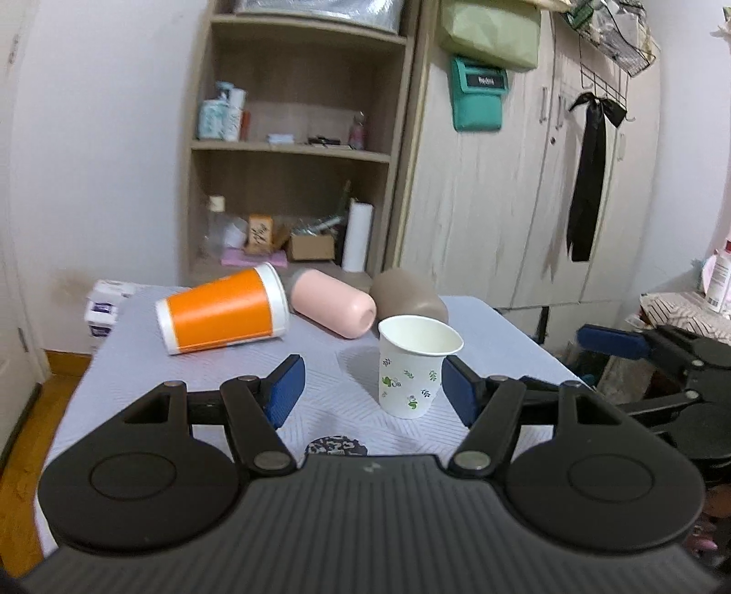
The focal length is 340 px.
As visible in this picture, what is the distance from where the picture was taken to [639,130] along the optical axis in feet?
2.971

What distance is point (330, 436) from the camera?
0.266 metres

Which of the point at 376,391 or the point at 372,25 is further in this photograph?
the point at 372,25

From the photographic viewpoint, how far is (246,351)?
36.4 cm

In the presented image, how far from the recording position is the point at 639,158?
0.958m

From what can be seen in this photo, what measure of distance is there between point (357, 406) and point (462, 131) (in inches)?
26.38

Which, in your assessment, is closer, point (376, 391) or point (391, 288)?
point (376, 391)

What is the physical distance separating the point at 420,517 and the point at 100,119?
1284mm

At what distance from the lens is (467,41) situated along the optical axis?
0.565 metres

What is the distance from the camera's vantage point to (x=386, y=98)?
794 mm

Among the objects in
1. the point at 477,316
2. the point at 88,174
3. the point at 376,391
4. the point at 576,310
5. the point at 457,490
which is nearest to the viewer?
the point at 457,490

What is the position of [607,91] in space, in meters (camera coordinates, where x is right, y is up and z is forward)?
(0.784, 0.624, 0.786)

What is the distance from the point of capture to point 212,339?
329 mm

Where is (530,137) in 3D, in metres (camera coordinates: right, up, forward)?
(0.428, 0.381, 0.777)

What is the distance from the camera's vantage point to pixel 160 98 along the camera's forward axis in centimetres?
81.8

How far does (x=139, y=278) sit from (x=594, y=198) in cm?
146.1

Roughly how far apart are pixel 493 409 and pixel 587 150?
0.943 m
